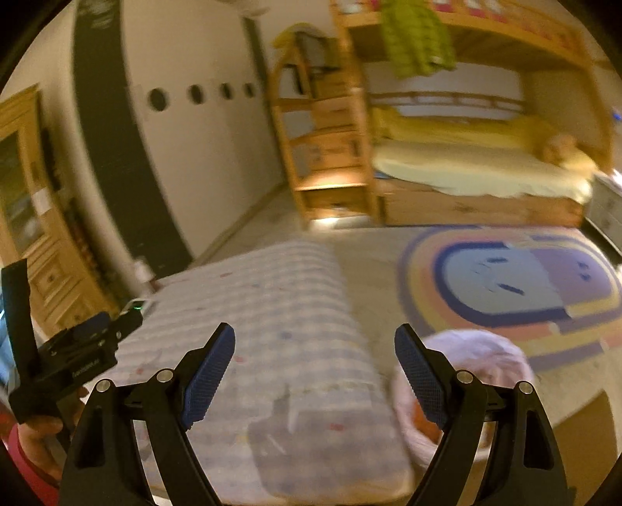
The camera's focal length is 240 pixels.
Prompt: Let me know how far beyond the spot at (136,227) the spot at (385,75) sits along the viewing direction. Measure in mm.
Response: That's about 843 millimeters.

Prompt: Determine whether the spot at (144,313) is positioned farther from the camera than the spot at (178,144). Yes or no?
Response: no

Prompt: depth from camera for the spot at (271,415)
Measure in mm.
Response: I'd estimate 214 millimeters.

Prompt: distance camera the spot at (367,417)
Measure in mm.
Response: 204 millimeters.

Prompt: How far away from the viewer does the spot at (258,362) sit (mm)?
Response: The depth is 276 millimeters.

